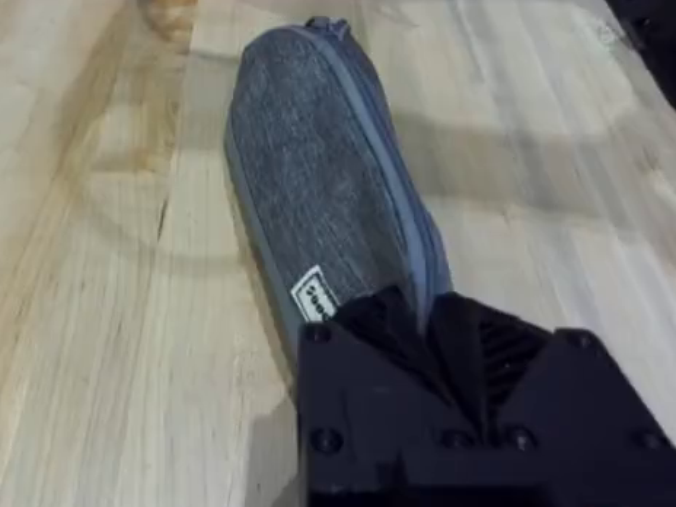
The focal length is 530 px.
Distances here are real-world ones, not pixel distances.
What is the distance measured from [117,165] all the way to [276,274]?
0.452 feet

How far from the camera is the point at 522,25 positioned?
487 mm

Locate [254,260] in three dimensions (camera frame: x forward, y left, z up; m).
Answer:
(0.291, 0.047, -0.004)

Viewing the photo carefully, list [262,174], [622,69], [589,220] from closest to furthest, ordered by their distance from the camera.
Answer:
[262,174], [589,220], [622,69]

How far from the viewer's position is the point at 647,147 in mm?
415

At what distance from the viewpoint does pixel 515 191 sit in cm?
36.2

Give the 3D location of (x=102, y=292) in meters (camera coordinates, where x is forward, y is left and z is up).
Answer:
(0.262, 0.121, -0.020)

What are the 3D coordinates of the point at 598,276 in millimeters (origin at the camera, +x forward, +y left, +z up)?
(333, -154, -14)

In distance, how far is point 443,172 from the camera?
1.183ft

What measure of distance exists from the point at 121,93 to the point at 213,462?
0.249 m

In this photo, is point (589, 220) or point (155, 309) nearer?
point (155, 309)

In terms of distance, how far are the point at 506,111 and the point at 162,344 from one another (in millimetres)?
303

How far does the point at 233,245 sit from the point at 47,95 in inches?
6.69

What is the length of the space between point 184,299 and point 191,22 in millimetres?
247

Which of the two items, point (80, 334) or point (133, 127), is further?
point (133, 127)

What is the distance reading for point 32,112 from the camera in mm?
322

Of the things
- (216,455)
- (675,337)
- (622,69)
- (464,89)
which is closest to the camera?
(216,455)

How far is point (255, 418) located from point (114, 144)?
0.631 feet

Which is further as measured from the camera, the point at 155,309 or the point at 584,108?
the point at 584,108

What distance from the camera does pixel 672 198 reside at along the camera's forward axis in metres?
0.387

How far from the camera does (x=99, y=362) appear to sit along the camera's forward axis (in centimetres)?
24.1

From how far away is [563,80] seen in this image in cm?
44.7

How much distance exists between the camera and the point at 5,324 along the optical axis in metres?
0.242
